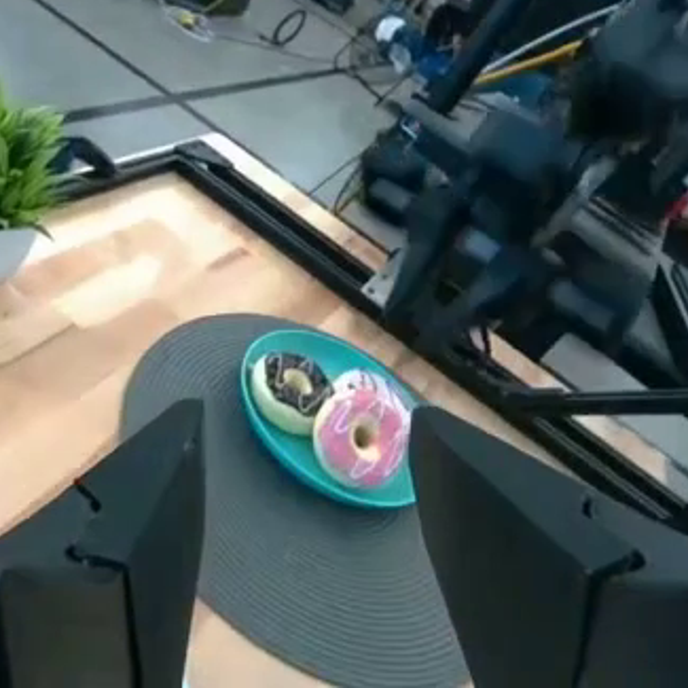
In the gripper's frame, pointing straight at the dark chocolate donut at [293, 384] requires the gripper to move down.
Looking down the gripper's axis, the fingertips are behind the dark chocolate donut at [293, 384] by 409 mm.
